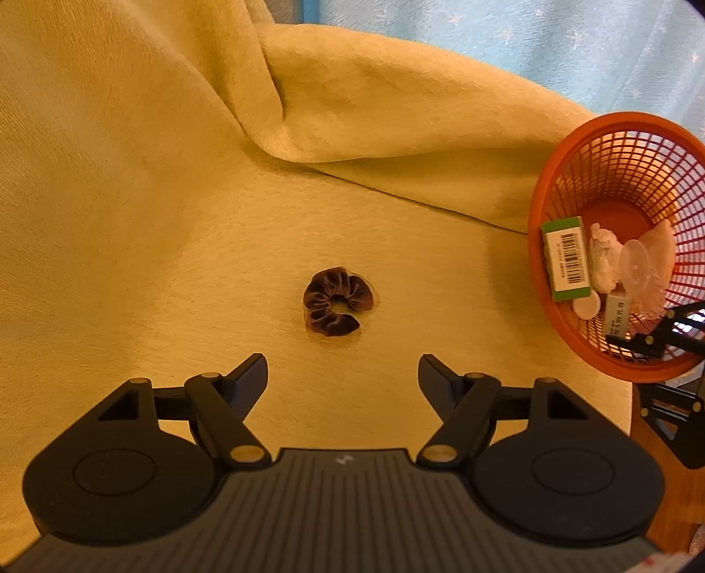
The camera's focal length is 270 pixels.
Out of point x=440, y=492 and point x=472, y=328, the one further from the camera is point x=472, y=328.
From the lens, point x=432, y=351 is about 0.223 meters away.
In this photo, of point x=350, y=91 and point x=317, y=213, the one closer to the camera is point x=350, y=91.
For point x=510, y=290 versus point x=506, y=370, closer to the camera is point x=506, y=370.
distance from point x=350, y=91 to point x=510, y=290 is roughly 0.237 meters
